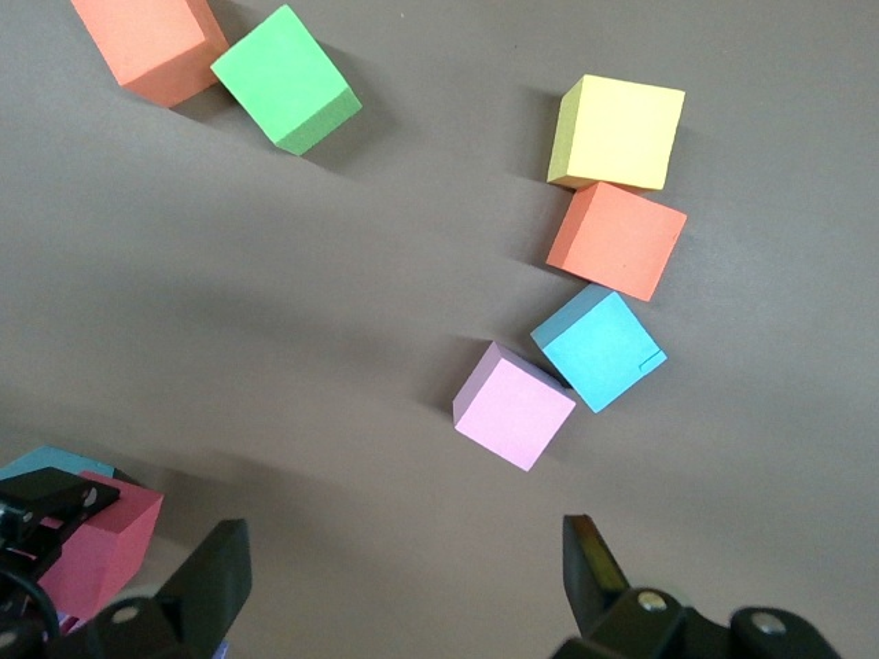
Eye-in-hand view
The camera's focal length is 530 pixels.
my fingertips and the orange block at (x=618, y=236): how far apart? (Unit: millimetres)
245 mm.
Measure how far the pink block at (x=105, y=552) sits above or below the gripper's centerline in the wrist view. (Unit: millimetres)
Down: 107 mm.
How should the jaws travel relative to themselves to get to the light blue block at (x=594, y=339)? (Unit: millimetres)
Right: 113 mm, then up: 32 mm, then forward: 192 mm.
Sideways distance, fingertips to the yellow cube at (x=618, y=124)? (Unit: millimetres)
Right: 121 mm.
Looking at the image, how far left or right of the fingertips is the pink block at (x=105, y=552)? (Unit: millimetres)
Left: 211 mm.
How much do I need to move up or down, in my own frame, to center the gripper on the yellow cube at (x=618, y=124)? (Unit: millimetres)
Up: 168 mm.
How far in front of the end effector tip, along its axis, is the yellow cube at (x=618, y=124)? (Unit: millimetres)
181 mm.
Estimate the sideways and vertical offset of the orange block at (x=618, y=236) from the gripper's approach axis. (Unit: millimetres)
Right: 125 mm, then up: 99 mm.
